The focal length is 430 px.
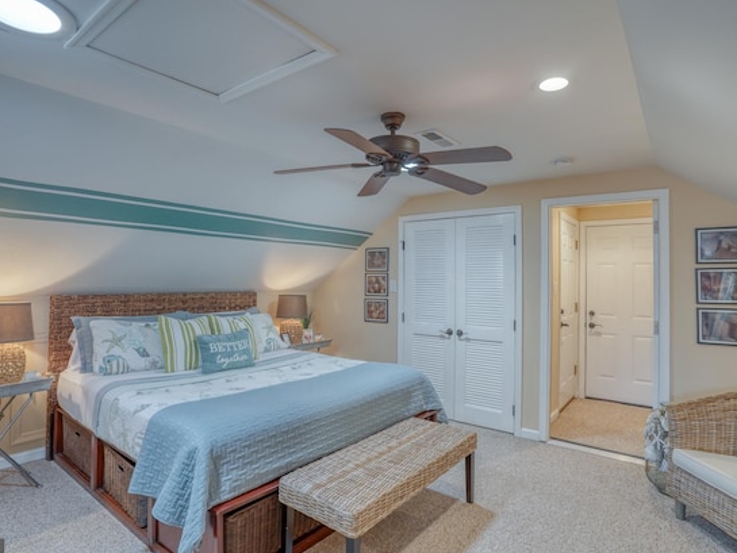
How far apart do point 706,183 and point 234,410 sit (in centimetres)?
335

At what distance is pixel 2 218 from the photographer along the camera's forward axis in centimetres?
252

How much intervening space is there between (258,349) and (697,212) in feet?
11.7

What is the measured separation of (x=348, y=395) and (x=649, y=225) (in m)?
4.23

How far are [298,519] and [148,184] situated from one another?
7.63 ft

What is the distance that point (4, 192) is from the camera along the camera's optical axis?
7.89 ft

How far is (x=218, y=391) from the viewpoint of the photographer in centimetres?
262

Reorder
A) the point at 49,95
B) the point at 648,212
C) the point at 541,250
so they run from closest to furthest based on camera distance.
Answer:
the point at 49,95 → the point at 541,250 → the point at 648,212

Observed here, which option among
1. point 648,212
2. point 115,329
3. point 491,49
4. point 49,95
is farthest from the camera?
point 648,212

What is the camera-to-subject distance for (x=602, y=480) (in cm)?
314

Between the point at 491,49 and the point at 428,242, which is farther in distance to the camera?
the point at 428,242

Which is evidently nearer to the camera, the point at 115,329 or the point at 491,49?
the point at 491,49

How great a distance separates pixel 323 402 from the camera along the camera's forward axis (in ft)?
8.04

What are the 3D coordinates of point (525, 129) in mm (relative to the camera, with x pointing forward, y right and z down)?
(2684, 938, -888)

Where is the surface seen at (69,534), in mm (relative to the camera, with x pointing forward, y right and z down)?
(2250, -1624, 1402)

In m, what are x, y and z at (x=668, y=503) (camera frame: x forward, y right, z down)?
(2.84, 1.89, 1.44)

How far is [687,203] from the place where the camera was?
3334mm

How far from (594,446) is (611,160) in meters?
2.35

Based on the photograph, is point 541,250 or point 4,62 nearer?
point 4,62

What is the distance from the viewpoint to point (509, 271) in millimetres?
4069

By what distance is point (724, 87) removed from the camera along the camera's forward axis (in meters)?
1.59

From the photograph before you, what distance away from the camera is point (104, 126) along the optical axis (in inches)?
94.4

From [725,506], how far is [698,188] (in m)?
2.13
